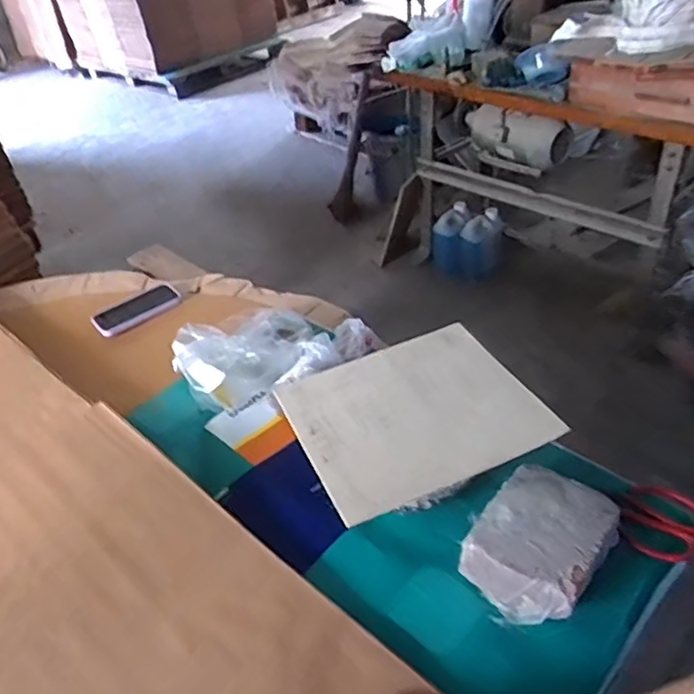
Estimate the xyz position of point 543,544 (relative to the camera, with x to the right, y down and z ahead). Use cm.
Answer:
(19.6, 19.8, 62.3)

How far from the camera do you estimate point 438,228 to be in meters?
2.351

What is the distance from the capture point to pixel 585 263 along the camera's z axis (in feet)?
7.044

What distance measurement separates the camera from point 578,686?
581mm

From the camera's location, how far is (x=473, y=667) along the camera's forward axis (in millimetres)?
606

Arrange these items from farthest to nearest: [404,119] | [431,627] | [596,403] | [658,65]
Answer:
[404,119] > [596,403] > [658,65] > [431,627]

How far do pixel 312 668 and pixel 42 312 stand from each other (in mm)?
822

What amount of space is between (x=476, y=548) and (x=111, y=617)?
0.381 m

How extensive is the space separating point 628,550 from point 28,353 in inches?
36.06

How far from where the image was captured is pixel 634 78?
1.419 m

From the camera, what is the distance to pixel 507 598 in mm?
623

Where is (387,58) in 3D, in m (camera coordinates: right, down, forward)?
(0.131, -0.940, 2.030)

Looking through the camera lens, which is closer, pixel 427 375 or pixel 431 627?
pixel 431 627

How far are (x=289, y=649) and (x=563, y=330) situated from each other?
153.8 cm

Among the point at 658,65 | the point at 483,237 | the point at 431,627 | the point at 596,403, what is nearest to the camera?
the point at 431,627

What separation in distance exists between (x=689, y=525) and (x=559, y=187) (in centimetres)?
177.4

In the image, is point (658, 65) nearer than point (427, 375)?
No

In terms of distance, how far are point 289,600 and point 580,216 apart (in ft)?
4.956

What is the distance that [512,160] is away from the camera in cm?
194.8

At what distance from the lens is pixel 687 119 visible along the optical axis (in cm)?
136.1

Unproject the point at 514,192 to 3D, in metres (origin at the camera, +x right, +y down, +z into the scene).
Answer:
(0.538, -0.495, 1.994)

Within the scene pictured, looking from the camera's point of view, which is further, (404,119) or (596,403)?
(404,119)

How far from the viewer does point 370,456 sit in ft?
2.354
